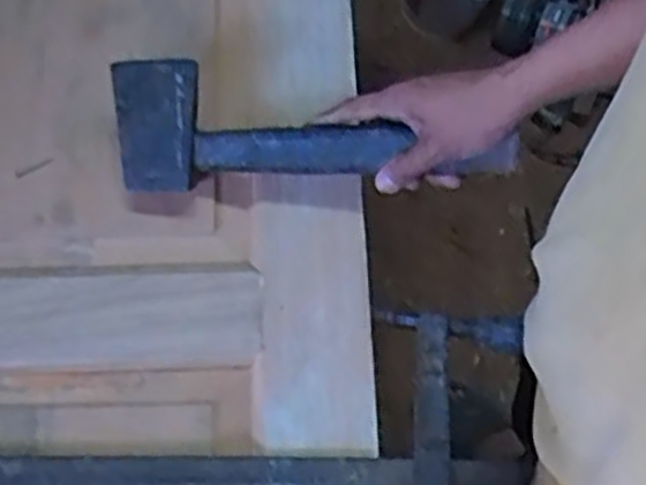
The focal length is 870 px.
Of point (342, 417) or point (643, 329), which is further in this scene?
point (342, 417)

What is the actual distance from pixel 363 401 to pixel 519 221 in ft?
3.295

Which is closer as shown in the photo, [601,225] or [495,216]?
[601,225]

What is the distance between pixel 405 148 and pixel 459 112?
62mm

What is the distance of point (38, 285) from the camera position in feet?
2.423

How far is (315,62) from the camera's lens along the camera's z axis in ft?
2.653

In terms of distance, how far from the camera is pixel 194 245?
0.756 m

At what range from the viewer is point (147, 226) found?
2.508 feet

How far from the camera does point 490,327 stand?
740 millimetres

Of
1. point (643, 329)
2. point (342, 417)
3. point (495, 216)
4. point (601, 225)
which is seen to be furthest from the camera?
point (495, 216)

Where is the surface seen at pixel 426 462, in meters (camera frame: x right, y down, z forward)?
(0.080, 0.170, 0.672)

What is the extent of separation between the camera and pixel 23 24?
827 mm

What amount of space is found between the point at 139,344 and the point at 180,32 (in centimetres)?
30.4

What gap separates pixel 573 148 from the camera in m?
1.620

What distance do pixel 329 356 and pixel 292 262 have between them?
0.088m

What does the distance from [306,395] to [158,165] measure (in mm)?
225

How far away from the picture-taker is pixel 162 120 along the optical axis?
0.724 meters

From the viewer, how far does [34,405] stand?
0.701 meters

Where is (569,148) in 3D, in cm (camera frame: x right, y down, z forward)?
(45.8, -17.5, 162.2)

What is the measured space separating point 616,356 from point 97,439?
46.0cm

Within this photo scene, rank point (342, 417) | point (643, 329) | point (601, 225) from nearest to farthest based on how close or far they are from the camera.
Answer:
1. point (643, 329)
2. point (601, 225)
3. point (342, 417)

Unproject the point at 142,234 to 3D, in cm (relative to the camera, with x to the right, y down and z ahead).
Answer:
(-15.8, -0.7, 76.2)

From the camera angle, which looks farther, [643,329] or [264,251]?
[264,251]
